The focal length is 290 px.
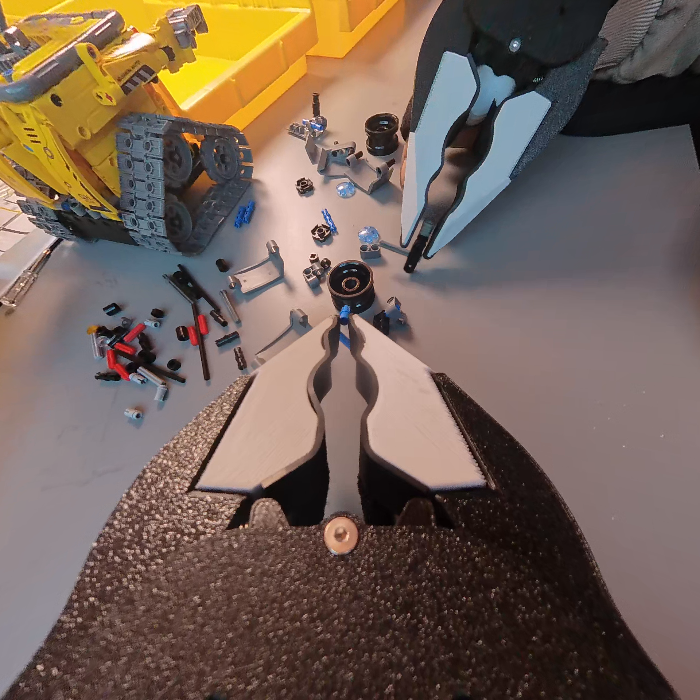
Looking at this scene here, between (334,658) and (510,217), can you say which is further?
(510,217)

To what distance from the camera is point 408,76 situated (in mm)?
330

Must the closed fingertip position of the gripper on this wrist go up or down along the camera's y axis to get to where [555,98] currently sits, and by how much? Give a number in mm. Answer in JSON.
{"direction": "up", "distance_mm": 126}

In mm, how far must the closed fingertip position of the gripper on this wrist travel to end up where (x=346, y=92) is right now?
327

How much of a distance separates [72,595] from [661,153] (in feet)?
1.559

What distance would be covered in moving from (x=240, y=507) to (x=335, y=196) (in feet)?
0.846

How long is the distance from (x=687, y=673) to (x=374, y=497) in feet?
0.493

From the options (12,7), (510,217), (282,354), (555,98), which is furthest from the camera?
(12,7)

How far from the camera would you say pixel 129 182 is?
0.673 feet

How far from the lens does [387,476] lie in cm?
7.0

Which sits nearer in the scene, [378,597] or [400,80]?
[378,597]

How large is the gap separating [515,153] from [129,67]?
0.238 meters

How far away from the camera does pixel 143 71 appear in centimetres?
18.6

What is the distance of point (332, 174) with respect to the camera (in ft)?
0.881

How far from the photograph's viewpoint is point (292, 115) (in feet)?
1.065

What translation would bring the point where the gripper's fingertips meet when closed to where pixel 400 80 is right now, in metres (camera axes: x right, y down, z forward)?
(0.057, -0.286, 0.175)

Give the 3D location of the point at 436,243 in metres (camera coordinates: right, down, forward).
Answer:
(0.058, -0.072, 0.197)

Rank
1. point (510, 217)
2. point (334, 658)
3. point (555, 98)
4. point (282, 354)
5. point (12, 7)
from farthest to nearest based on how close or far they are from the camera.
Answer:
point (12, 7)
point (510, 217)
point (555, 98)
point (282, 354)
point (334, 658)

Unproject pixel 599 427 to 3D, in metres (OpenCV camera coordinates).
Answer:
(0.128, 0.040, 0.151)

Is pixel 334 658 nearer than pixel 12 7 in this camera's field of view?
Yes

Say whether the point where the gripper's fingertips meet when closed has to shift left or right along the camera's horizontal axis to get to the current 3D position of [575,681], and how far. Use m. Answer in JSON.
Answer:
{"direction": "right", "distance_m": 0.029}

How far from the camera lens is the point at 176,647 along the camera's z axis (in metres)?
0.040

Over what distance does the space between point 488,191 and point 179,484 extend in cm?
21.1

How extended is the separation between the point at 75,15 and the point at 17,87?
0.089m

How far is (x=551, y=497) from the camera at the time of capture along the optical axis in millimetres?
62

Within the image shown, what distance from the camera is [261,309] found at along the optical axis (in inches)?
8.41

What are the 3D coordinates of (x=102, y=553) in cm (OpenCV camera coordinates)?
(-4.4, 3.7, 5.3)
